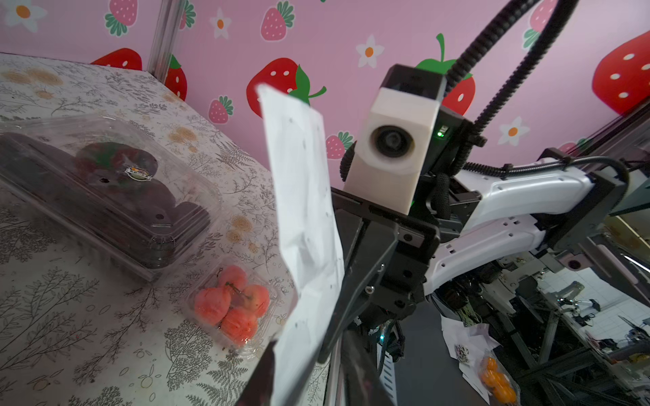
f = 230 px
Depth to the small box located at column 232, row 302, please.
Roughly 275 millimeters.
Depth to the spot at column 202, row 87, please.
Roughly 657 millimeters.
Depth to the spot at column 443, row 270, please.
Roughly 347 millimeters.
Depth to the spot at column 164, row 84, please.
Roughly 671 millimeters.
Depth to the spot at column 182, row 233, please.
Roughly 250 millimeters.
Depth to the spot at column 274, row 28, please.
Roughly 558 millimeters.
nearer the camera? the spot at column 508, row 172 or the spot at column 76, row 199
The spot at column 76, row 199.
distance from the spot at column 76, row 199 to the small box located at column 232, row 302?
Roughly 181 millimeters.
